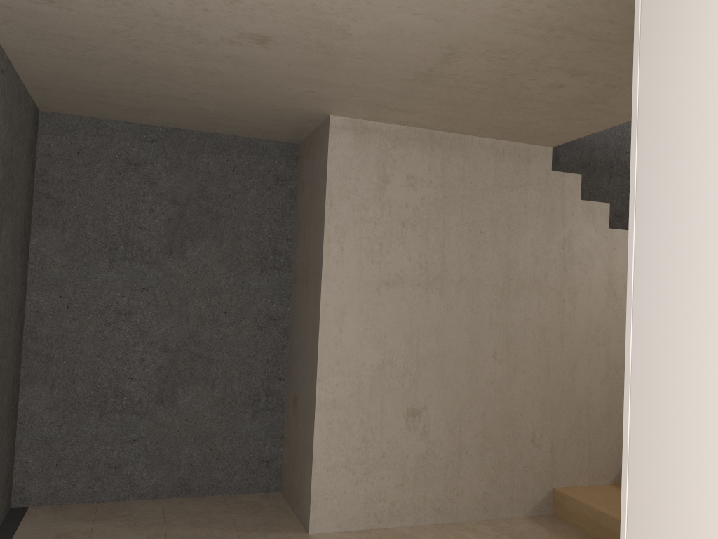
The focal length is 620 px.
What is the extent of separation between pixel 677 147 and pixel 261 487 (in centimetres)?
376

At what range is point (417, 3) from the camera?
2307 millimetres

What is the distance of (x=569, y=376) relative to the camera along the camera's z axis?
428cm

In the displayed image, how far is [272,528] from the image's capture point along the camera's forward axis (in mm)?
3728

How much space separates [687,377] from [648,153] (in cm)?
52

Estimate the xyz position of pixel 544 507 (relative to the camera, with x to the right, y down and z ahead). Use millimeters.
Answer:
(1249, 1604, 4189)

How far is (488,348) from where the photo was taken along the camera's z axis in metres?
4.08

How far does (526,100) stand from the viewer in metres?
3.34

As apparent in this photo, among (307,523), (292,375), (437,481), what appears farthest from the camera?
(292,375)

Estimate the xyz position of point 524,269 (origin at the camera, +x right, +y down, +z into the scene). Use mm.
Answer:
(1117, -2, 4190)

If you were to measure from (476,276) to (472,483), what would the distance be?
1337mm

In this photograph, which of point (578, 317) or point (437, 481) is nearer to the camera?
point (437, 481)

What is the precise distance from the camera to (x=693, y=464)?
1.29m

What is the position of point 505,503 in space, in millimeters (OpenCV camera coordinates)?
(967, 1540, 4094)

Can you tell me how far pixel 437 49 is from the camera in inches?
107

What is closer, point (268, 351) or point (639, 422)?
point (639, 422)

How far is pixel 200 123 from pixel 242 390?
1836 mm

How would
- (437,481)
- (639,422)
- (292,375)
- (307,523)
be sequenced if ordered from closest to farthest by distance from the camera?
(639,422) < (307,523) < (437,481) < (292,375)

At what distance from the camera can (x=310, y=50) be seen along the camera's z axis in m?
2.80

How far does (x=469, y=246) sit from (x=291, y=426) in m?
1.70

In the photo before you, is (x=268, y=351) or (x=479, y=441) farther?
(x=268, y=351)

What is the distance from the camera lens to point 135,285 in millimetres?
4135

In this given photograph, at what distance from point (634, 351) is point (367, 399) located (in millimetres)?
2480
